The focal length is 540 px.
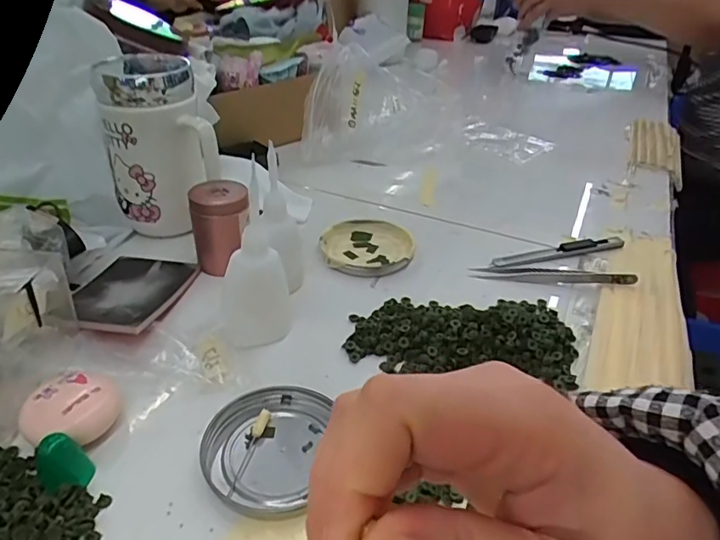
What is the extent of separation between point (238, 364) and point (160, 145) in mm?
196

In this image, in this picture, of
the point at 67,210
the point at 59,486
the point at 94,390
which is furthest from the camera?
the point at 67,210

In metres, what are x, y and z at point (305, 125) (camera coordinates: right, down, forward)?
(-0.064, -0.169, 0.635)

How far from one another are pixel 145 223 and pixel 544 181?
1.552 feet

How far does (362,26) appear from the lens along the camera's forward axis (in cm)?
94.7

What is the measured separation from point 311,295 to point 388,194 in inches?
10.31

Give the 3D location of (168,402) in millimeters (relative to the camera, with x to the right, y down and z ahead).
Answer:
(-110, 76, 314)

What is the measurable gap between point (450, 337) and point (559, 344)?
75 millimetres

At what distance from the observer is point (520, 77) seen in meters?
1.077

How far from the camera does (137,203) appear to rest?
0.454m

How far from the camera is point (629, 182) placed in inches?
24.39

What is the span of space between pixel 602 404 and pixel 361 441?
12.1 cm

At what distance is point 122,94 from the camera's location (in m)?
0.415

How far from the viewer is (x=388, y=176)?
0.650 m

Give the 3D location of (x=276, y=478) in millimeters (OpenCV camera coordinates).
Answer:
(-43, 108, 282)

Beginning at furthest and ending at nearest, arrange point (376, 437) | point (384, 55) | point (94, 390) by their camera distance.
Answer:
point (384, 55) → point (94, 390) → point (376, 437)

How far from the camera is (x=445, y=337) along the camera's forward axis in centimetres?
35.7

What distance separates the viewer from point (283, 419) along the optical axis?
315 mm

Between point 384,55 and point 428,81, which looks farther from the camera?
point 384,55

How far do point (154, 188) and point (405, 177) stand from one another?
0.306m

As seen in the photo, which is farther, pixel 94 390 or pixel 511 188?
pixel 511 188

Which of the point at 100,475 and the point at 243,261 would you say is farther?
the point at 243,261

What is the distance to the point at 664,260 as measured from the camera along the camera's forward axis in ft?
1.570
